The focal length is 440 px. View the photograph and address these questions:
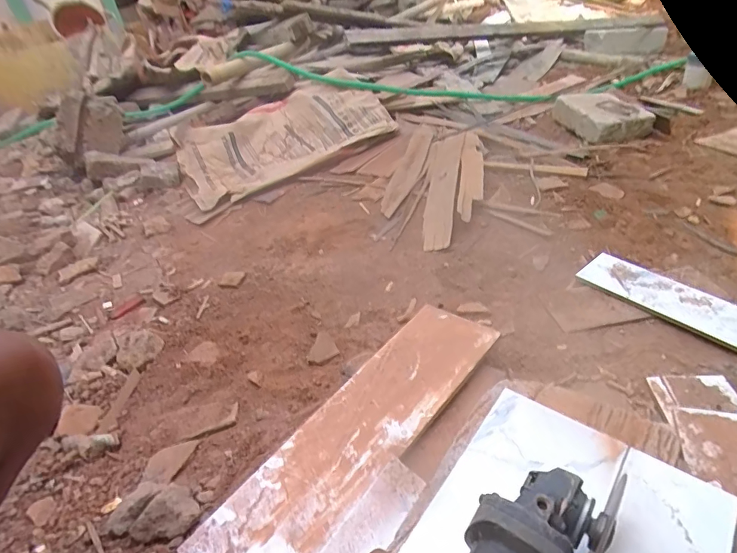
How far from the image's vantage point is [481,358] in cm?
65.3

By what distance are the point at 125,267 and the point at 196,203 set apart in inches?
10.10

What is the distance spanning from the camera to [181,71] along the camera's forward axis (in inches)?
66.59

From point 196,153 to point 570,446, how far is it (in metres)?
1.21

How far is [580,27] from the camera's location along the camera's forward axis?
2011mm

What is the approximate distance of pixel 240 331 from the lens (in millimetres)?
818

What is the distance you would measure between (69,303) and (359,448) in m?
0.76

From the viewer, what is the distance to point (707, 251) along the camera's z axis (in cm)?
83.9

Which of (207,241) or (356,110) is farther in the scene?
(356,110)

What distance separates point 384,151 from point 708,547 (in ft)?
3.73

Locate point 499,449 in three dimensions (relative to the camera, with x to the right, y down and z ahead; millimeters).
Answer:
(138, 182, 464)

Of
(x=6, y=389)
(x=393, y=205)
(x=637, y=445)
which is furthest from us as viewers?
(x=393, y=205)

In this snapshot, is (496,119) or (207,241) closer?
(207,241)

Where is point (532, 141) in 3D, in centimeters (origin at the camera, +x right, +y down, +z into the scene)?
(48.3, -39.6, 129.5)

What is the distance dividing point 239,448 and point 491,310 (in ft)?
1.52

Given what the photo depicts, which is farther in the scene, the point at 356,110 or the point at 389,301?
the point at 356,110

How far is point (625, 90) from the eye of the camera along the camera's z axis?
1.59 meters

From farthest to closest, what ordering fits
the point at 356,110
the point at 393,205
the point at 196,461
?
1. the point at 356,110
2. the point at 393,205
3. the point at 196,461

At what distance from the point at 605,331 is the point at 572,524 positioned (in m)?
0.45

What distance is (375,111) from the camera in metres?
1.41

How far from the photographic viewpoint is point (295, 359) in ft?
2.44

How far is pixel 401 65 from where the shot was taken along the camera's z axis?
1.71 metres

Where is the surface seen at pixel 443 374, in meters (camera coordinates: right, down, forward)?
(0.109, 0.142, 0.640)
